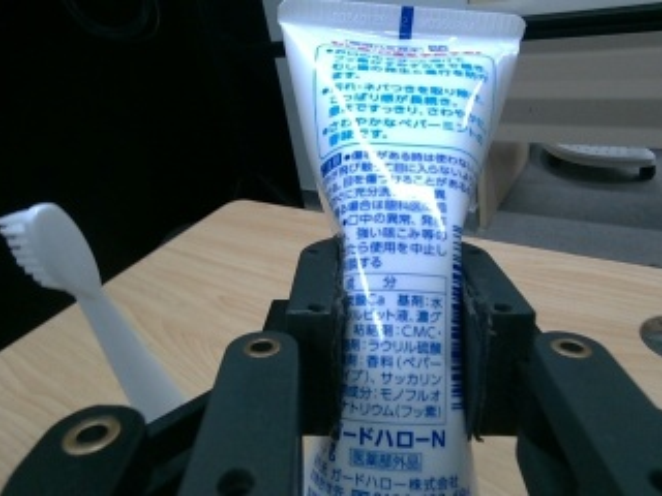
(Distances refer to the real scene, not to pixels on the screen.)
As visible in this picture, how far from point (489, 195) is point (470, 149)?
147.7 centimetres

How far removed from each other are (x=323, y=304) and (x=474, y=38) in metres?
0.066

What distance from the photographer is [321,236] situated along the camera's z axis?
1.736 feet

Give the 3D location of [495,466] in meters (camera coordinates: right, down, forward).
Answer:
(0.099, 0.131, 0.263)

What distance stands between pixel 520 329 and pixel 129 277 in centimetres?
53.7

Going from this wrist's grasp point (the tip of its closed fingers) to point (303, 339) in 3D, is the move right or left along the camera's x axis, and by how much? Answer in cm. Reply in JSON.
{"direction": "left", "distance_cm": 1.9}

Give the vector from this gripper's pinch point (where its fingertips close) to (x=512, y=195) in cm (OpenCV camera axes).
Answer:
(65.5, -20.1, 151.6)

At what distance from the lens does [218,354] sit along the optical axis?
39.5 centimetres

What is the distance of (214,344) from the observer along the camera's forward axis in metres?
0.408

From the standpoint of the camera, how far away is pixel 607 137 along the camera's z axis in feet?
3.797

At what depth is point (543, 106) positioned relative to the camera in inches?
47.44

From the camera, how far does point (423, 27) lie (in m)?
0.095

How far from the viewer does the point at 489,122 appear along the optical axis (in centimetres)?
9.3

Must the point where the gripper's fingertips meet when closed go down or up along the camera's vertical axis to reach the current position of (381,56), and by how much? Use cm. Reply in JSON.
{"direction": "up", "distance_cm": 4.7}

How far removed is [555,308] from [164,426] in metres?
0.360

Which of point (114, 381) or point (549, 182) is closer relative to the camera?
point (114, 381)

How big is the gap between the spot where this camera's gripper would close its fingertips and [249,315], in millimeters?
338

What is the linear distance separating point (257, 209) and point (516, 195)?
1276 mm

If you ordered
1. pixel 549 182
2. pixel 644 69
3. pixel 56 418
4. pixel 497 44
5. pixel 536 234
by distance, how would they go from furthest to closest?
pixel 549 182 → pixel 536 234 → pixel 644 69 → pixel 56 418 → pixel 497 44

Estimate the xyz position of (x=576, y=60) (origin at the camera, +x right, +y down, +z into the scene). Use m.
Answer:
(0.621, -0.474, 1.101)

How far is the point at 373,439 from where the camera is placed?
0.080 meters

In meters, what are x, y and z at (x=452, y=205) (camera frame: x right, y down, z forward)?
(0.024, -0.008, 0.088)

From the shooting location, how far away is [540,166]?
5.777 ft

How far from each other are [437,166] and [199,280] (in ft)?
1.478

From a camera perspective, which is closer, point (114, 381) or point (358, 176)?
point (358, 176)

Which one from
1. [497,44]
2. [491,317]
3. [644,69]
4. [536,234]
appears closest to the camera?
[491,317]

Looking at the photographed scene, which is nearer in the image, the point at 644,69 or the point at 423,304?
the point at 423,304
